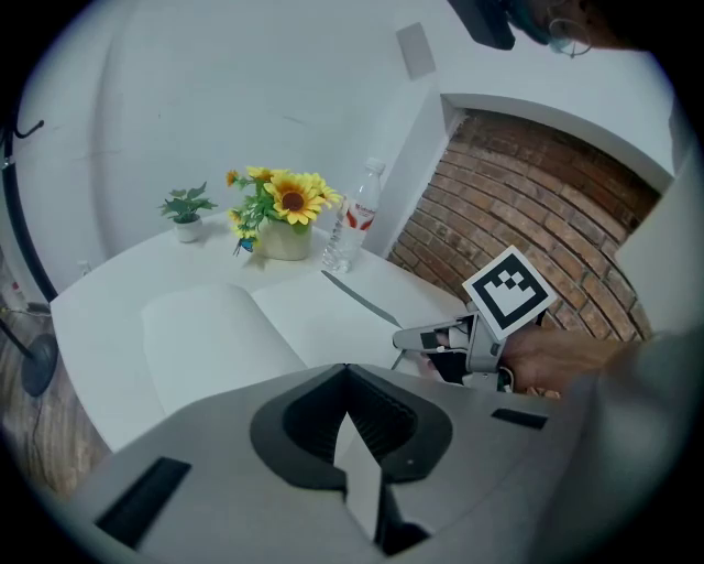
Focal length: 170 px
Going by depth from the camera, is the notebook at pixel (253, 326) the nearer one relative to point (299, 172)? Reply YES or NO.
YES.

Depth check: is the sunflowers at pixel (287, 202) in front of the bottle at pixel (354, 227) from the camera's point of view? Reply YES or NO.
YES.

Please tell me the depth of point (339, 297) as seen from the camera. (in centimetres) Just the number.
29.0

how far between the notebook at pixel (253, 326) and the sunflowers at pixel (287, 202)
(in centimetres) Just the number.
19.3

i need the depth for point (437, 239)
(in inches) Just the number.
24.4

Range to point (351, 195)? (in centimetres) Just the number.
26.3

